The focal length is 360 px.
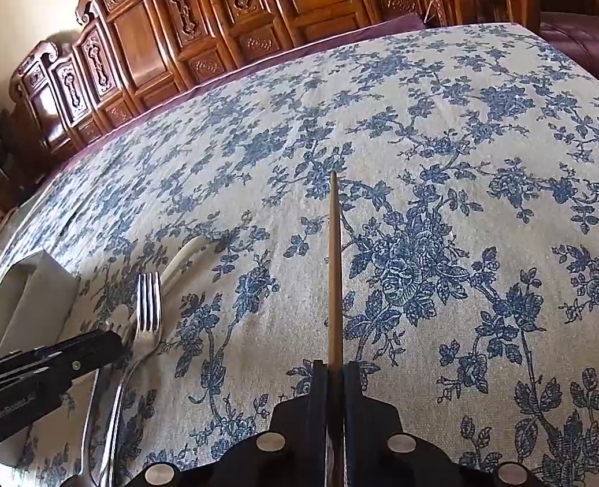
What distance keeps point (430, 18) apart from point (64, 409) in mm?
1092

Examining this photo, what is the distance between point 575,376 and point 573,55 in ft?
2.209

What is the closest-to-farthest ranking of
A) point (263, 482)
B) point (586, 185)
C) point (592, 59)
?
point (263, 482), point (586, 185), point (592, 59)

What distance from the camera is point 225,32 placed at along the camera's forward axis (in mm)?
1082

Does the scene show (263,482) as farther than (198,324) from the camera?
No

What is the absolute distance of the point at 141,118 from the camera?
4.002ft

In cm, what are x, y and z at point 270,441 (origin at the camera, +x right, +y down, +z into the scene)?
(-0.8, 4.6, 7.4)

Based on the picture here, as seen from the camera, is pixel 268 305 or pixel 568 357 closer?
pixel 568 357

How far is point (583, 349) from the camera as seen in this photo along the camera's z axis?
11.3 centimetres

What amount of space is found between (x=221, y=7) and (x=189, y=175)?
102.8 cm

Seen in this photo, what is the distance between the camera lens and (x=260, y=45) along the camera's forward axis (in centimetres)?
109.3

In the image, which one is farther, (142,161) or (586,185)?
(142,161)

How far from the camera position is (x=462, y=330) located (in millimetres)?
145

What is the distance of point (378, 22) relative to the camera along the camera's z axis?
0.962m

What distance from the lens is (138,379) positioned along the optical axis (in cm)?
20.0

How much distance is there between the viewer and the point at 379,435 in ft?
0.256

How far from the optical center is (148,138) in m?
0.549

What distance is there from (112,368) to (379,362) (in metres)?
0.184

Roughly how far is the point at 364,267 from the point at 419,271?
0.031 m

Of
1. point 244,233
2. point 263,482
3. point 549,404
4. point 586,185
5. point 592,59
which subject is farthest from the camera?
point 592,59

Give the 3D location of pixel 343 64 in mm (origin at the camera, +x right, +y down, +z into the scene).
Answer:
(54, -243, 437)

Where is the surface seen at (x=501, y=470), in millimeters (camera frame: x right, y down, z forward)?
(44, 49, 57)

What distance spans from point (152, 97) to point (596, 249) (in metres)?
1.498
